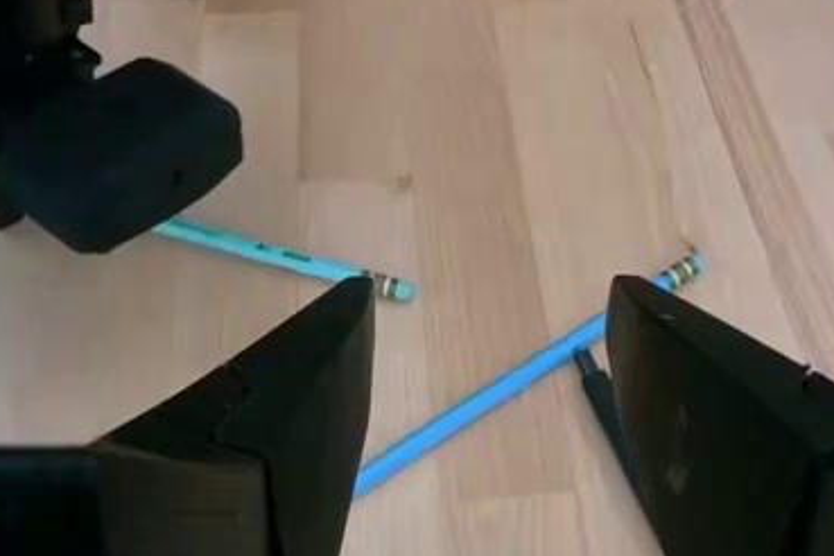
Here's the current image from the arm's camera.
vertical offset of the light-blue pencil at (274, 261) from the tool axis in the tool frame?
down by 7.1 cm
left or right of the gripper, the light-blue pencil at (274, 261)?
left
